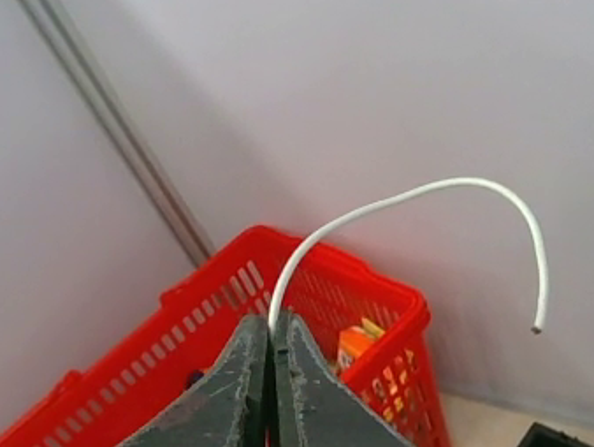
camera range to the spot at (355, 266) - 73 centimetres
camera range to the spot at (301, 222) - 83 centimetres
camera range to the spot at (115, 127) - 87 centimetres
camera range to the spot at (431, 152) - 63 centimetres
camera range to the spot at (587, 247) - 60 centimetres
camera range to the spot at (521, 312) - 71 centimetres
